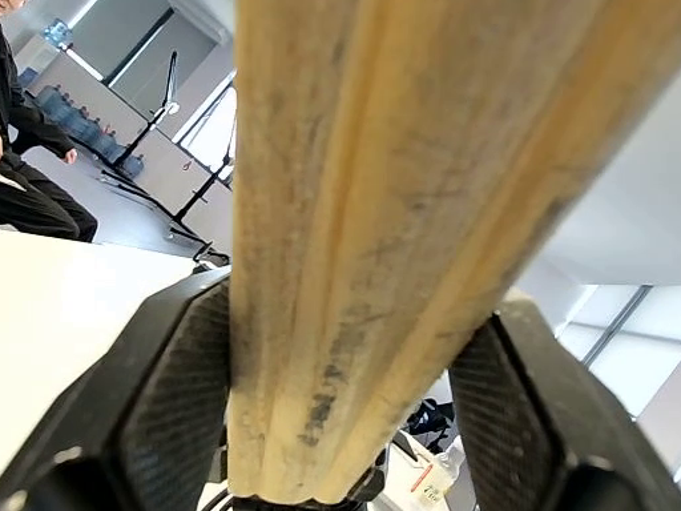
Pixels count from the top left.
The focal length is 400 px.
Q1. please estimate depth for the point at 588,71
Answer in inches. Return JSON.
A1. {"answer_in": 1.6}

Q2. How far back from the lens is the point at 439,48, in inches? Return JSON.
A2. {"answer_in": 1.6}

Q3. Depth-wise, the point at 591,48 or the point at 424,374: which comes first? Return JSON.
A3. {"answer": "point at 591,48"}

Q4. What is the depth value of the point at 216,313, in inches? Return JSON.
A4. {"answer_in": 3.0}

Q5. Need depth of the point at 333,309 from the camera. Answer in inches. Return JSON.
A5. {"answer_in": 2.5}

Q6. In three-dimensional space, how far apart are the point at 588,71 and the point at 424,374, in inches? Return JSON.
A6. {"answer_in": 2.2}

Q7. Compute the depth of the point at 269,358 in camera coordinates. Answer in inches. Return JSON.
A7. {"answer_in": 3.0}

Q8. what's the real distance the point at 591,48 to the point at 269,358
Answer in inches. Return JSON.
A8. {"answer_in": 2.6}

